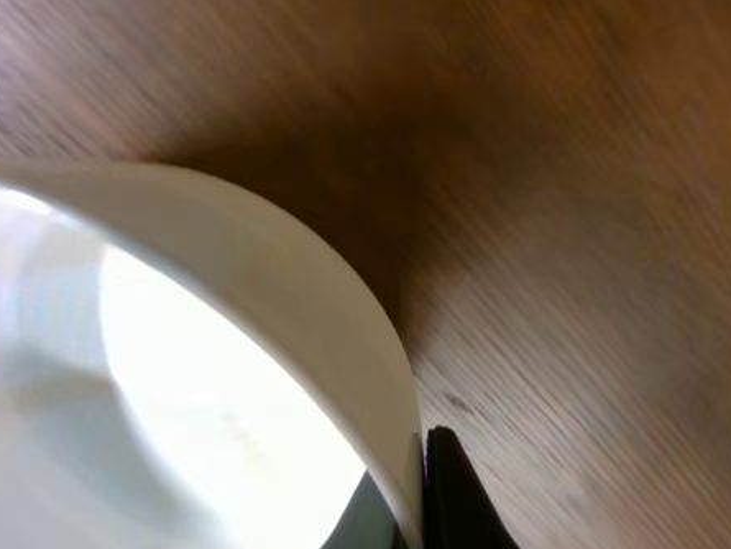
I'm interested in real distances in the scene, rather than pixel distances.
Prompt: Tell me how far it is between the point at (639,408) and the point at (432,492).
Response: 0.074 metres

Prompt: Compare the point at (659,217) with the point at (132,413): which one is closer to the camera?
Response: The point at (659,217)

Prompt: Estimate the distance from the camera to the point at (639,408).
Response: 0.118 metres

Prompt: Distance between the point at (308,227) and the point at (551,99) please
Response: 0.052 metres

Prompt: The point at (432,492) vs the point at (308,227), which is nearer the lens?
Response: The point at (432,492)

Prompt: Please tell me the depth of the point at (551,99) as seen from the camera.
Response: 0.091 metres

